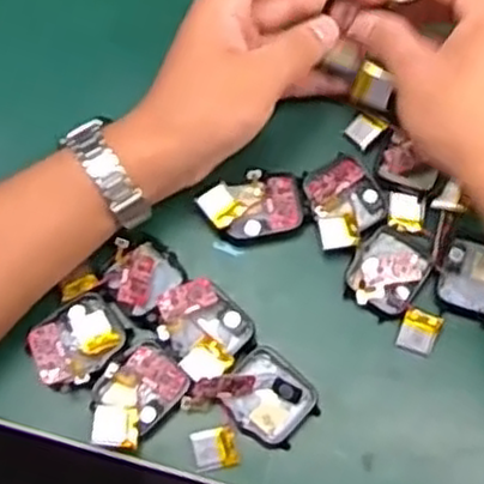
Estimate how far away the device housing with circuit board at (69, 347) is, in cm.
43.7
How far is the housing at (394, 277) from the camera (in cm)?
45.5
